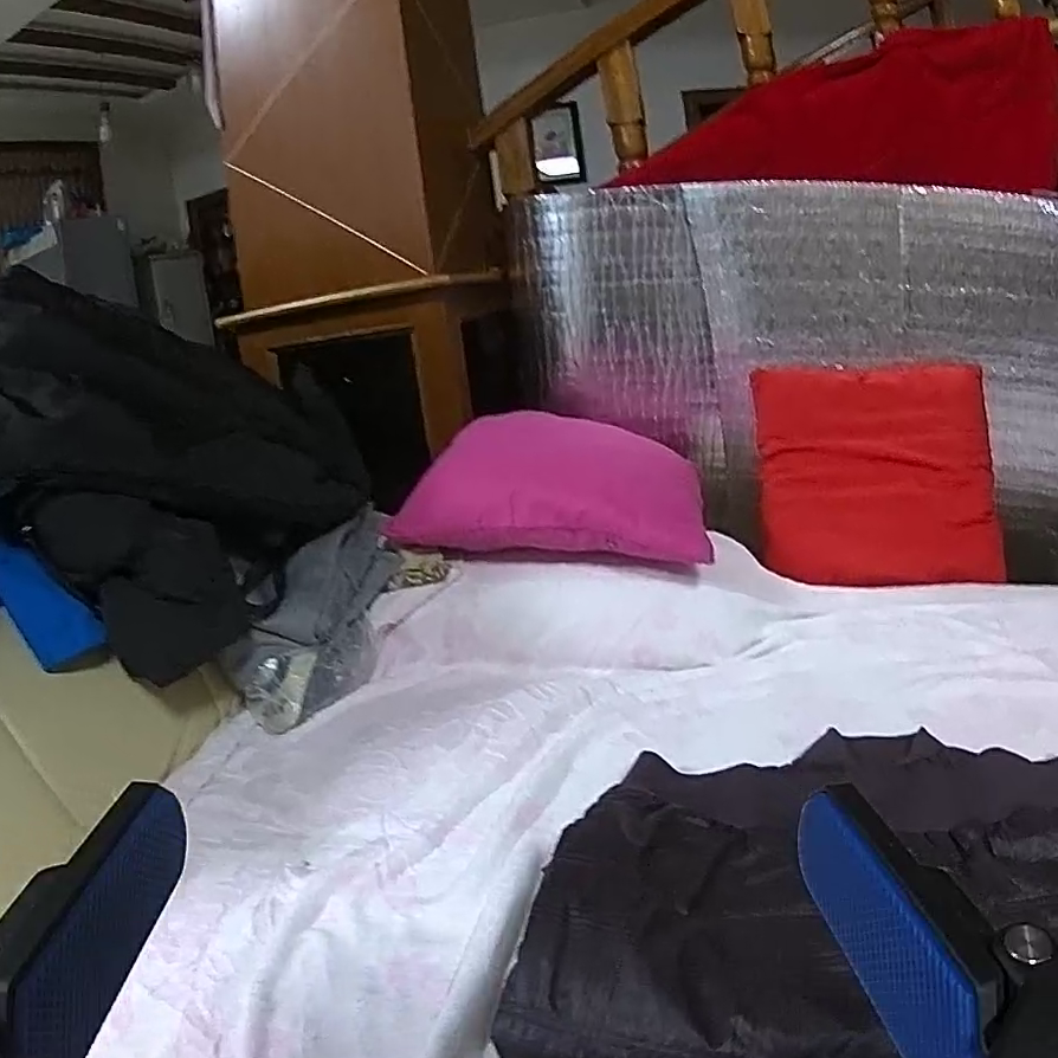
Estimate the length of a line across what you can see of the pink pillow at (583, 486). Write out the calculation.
Physical size ~ 36.0 cm
Edge pixels: (423, 477), (700, 493)
Size in pixels = sqrt((700 - 423)**2 + (493 - 477)**2) = 277 px
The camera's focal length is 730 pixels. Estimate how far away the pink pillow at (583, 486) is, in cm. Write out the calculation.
Depth = focal length * physical size / size in pixels = 730 * 36.0 / 277 = 94.9 cm
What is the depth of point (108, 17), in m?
2.511
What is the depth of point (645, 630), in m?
0.839
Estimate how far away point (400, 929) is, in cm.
49.5
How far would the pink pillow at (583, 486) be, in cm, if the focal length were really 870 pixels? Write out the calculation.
Depth = focal length * physical size / size in pixels = 870 * 36.0 / 277 = 113.1 cm
